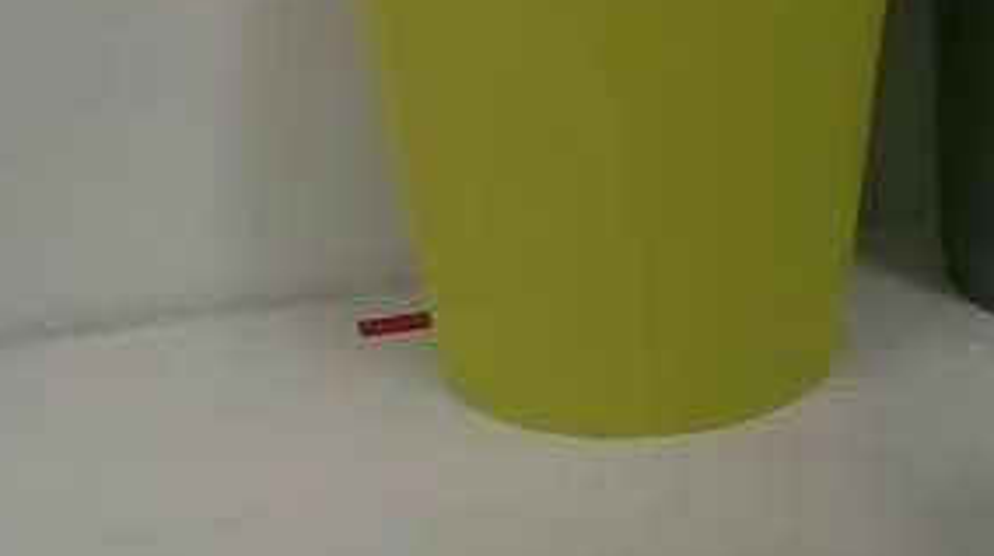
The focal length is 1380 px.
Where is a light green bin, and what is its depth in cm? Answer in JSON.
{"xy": [628, 40], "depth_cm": 40.5}
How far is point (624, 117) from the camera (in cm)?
41.9
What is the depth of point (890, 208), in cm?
66.3
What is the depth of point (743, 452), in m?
0.467
